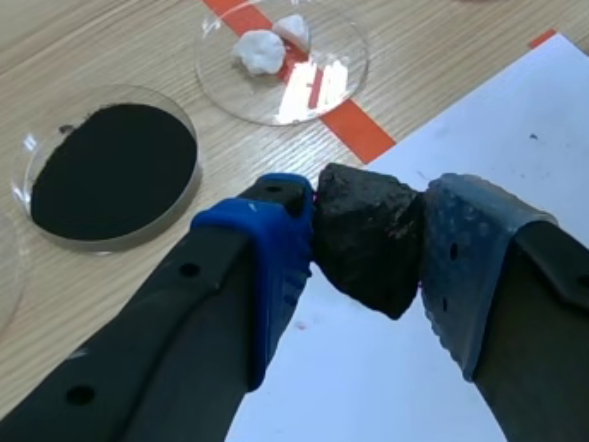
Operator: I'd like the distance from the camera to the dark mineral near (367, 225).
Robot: I'd estimate 14.9 cm.
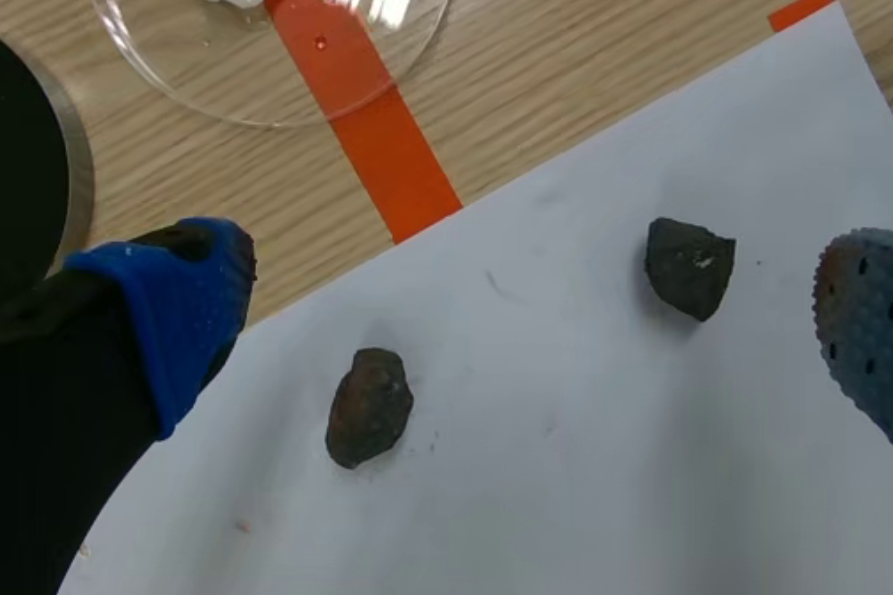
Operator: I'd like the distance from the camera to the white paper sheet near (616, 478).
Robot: I'd estimate 18.7 cm.
